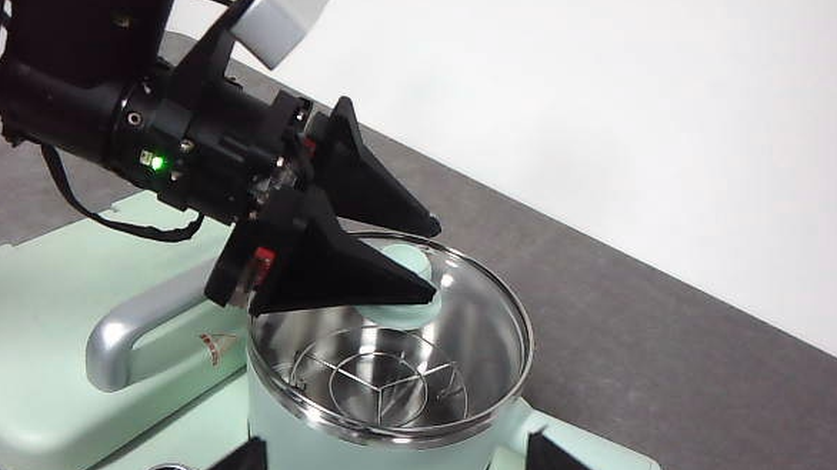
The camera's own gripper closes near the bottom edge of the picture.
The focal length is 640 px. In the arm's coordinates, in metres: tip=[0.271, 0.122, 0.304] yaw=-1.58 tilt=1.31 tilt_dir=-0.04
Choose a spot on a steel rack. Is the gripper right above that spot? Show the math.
Steel rack: at (382, 377)
Where the gripper would land: below the image
Gap right in the image ~ 0.013 m
Gap up in the image ~ 0.221 m
Image right, in the arm's axes = (cos(yaw), sin(yaw)) = (cos(-1.58), sin(-1.58)) = (-0.009, -1.000)
Image up, in the arm's axes = (-sin(yaw), cos(yaw)) = (1.000, -0.009)
Move = gap right * image right + gap up * image up = 0.013 * (-0.009, -1.000) + 0.221 * (1.000, -0.009) = (0.221, -0.015) m
Target = tip + move = (0.271, 0.122) + (0.221, -0.015) = (0.492, 0.107) m
Length of the move = sqrt(0.221**2 + (-0.015)**2) = 0.222 m
Lined up (within 0.02 m)? 0.222 >= 0.02, so no
